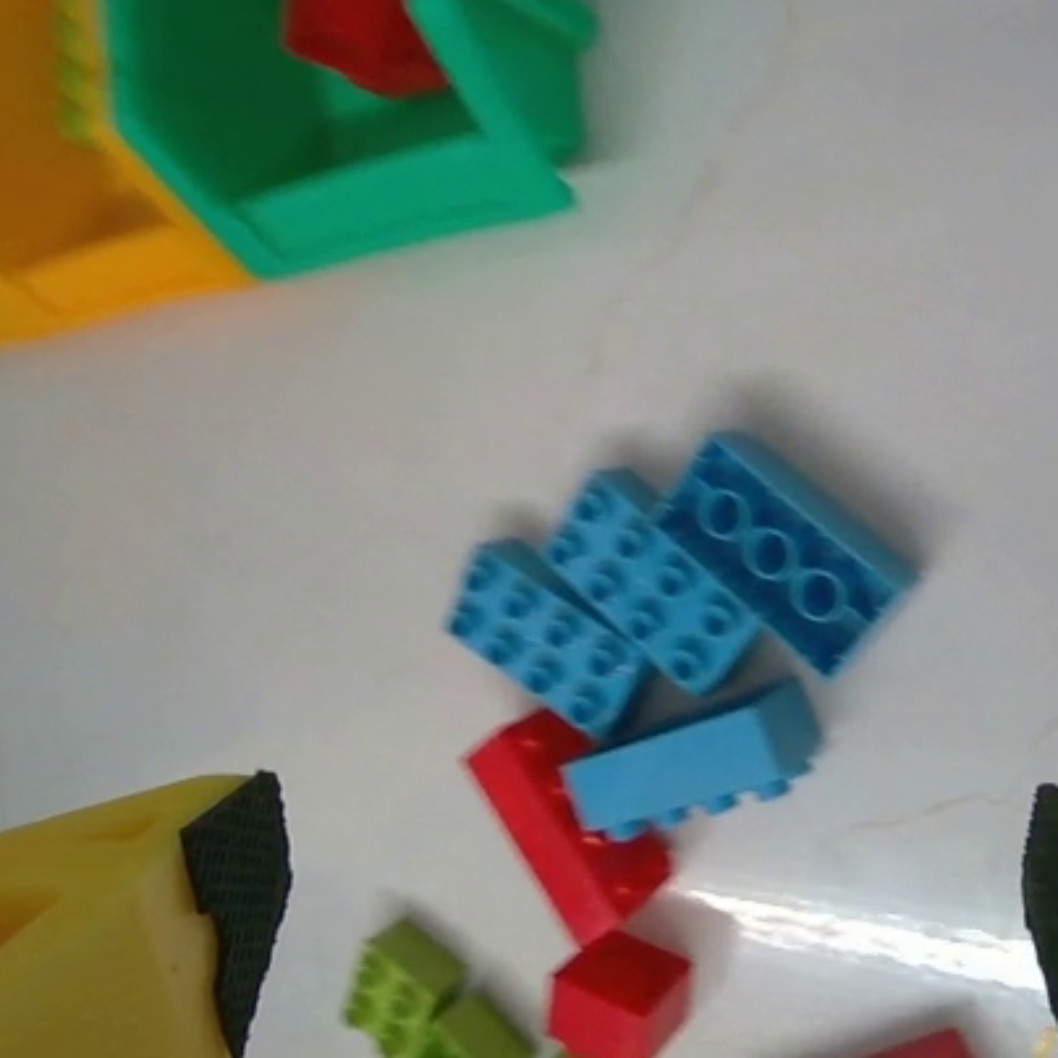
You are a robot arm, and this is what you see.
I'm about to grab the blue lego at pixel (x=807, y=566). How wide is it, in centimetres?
about 3.4 centimeters
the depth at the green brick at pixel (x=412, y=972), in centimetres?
about 33.8 centimeters
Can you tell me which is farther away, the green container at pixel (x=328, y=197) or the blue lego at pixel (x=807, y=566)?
the green container
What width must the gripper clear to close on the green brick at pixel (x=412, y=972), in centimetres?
about 3.0 centimeters
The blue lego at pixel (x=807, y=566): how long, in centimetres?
about 6.2 centimeters
